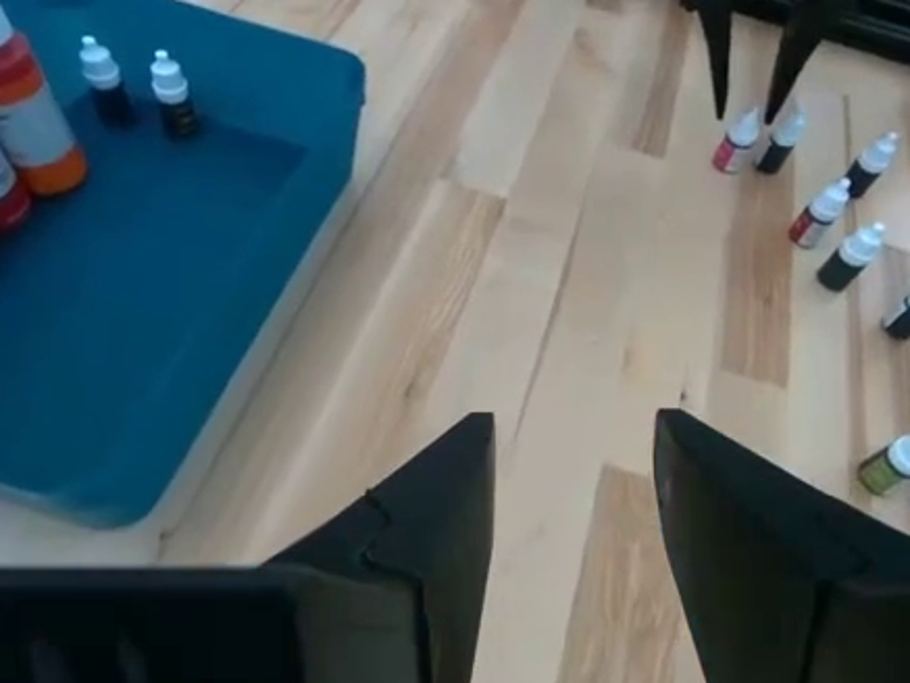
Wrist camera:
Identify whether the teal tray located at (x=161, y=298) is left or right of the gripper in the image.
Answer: left
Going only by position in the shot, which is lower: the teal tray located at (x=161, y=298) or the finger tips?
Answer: the finger tips
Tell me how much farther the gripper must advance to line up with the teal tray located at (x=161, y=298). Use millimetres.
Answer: 216
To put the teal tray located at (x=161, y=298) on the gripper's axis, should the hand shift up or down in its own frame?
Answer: down
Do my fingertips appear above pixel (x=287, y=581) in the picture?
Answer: yes
